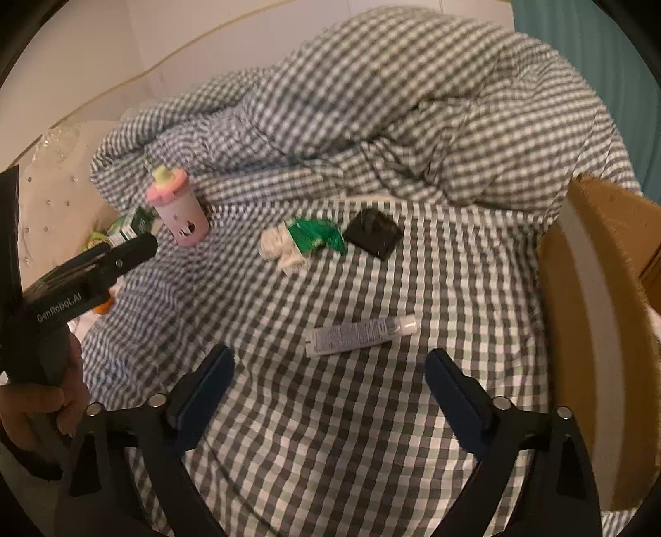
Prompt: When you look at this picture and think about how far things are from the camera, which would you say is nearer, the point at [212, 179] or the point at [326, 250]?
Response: the point at [326, 250]

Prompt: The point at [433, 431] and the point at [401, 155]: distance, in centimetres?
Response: 36.3 centimetres

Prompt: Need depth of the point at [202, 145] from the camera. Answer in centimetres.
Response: 39.8 centimetres

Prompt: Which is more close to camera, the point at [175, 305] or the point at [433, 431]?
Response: the point at [433, 431]

